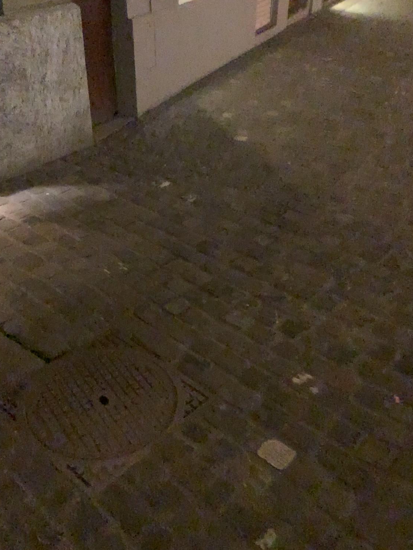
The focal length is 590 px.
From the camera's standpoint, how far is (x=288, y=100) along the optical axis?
4.68 meters

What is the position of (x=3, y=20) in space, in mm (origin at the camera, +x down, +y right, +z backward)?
(-1246, -997, -2893)

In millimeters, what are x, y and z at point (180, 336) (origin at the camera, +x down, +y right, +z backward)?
(223, -94, -2121)

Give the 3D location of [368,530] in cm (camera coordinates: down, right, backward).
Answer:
(65, 41, -148)

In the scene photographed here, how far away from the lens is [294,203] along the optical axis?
3.10 m

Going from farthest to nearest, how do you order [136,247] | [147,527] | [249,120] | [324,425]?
[249,120] > [136,247] > [324,425] > [147,527]

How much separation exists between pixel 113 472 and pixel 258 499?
397 millimetres

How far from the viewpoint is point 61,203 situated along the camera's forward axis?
2.98m

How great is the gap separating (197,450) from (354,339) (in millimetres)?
777

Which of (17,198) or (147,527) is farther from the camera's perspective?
(17,198)

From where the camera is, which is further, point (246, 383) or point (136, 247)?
point (136, 247)

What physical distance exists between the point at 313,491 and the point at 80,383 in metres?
0.80

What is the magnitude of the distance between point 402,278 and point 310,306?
0.48m

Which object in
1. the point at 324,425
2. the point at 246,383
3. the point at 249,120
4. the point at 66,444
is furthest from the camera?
the point at 249,120

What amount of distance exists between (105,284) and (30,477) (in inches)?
37.8

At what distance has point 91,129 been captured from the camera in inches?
145

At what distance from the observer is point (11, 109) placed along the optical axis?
3.07 metres

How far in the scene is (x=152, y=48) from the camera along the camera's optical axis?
419 centimetres

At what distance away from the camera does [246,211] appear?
300 cm

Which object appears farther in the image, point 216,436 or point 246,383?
point 246,383

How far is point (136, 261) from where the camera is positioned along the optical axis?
2.54m

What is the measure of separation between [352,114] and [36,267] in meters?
2.97

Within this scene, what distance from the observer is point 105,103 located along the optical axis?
3710 millimetres
